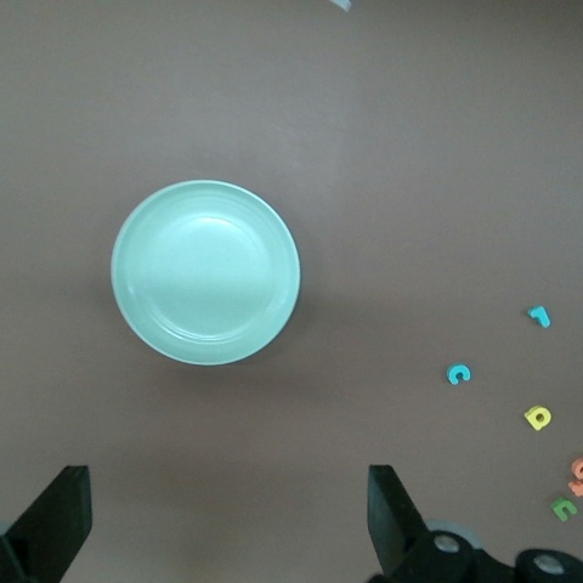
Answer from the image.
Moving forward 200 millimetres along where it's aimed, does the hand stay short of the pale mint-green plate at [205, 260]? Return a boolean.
true
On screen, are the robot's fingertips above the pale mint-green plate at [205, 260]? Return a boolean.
false
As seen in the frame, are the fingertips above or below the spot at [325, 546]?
above
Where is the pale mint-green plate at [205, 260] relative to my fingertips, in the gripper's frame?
4.9 centimetres to the left, then 7.1 centimetres up, then 35.9 centimetres forward
